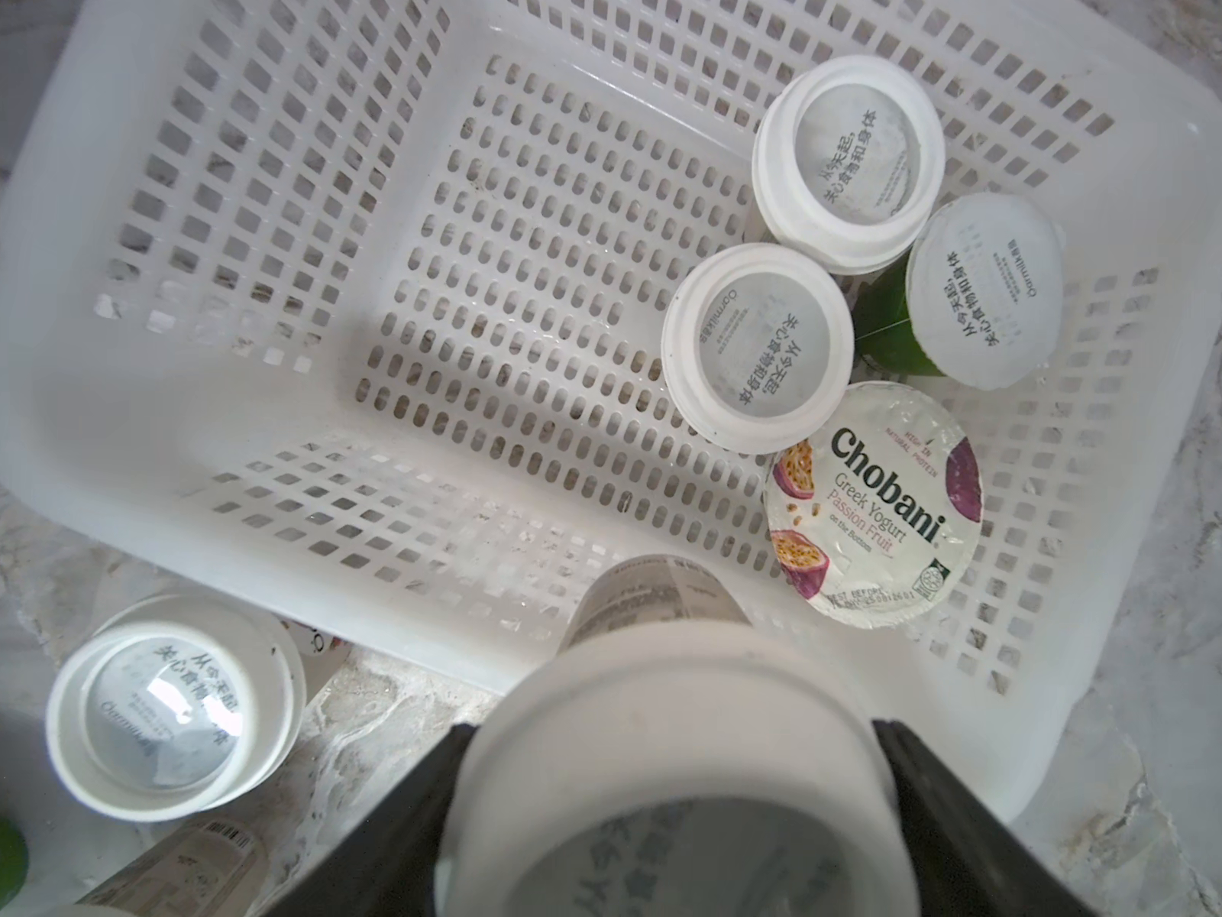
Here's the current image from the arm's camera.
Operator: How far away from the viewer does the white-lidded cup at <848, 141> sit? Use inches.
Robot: 7.8 inches
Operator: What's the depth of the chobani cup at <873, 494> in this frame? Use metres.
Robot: 0.215 metres
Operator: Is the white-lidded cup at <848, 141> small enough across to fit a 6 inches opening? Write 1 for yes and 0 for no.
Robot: 1
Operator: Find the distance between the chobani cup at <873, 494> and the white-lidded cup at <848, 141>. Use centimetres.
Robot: 13.0 centimetres
